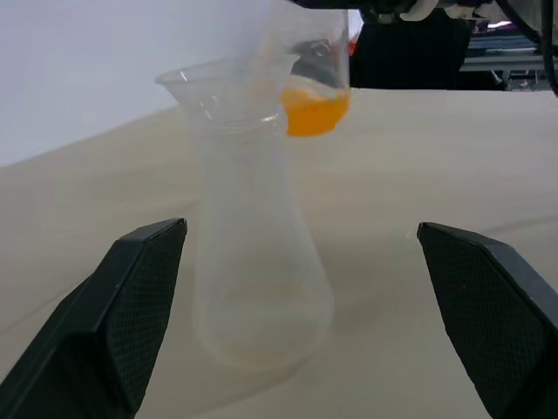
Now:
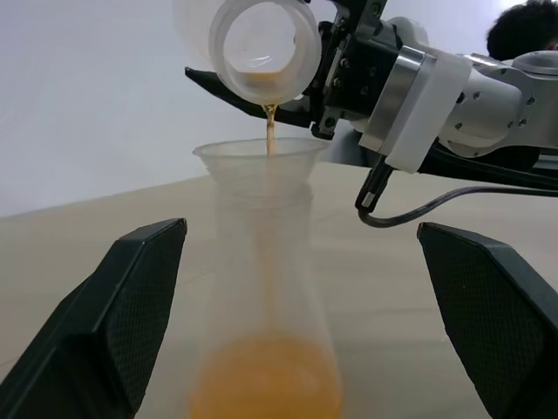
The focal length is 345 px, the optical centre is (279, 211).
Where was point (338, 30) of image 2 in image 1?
out of view
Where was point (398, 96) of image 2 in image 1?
out of view
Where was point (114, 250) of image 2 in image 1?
on the gripper
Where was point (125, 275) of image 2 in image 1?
on the gripper
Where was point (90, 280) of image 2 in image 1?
on the gripper
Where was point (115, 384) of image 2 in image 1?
on the gripper
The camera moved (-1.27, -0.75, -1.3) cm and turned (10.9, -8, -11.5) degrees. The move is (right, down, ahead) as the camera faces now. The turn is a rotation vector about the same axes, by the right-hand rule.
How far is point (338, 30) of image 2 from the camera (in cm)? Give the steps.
Same point in image 1: out of view, so can't triangulate
Estimated depth: about 17.0 cm
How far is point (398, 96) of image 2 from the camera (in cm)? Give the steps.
Same point in image 1: out of view, so can't triangulate
Estimated depth: about 15.8 cm
